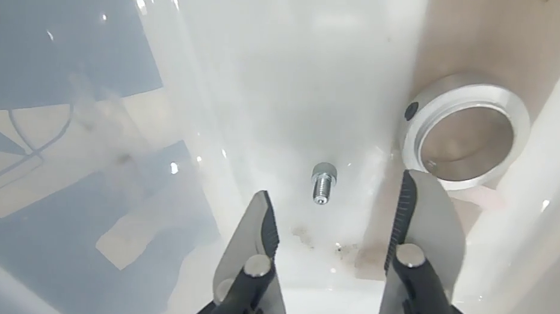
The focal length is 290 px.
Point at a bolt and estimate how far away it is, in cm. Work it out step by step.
Position in the image: (322, 179)
Opposite edges: (317, 204), (327, 162)
Apparent span = sqrt((327 - 317)^2 + (204 - 162)^2) = 43 px
Physical span: about 2.2 cm
Depth = focal length * physical span / apparent span = 290 * 2.2 / 43 = 14.8 cm
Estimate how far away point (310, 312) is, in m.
0.258
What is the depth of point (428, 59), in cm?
10.8
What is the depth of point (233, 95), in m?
0.119
